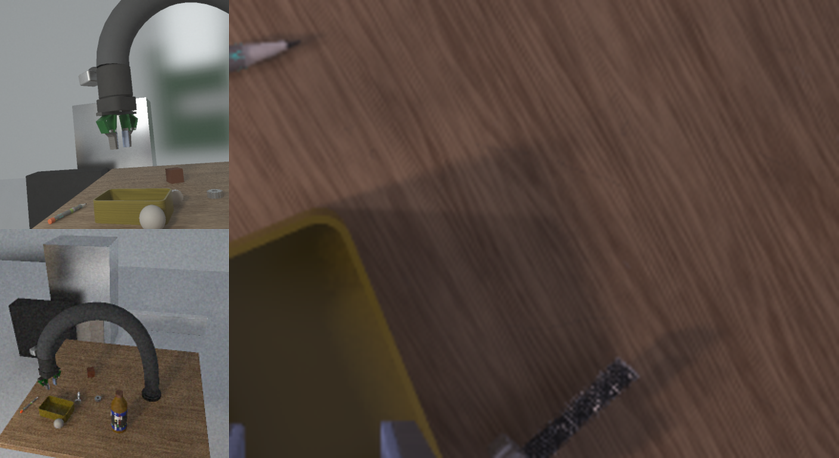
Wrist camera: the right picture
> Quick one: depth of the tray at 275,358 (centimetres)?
24.3 cm
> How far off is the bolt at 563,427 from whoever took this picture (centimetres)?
27.0 cm
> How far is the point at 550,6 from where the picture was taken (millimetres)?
269 mm
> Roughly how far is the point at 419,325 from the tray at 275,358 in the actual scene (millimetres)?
62 mm
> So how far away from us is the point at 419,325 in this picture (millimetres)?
265 mm
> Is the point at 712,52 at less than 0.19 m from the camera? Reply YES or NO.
NO
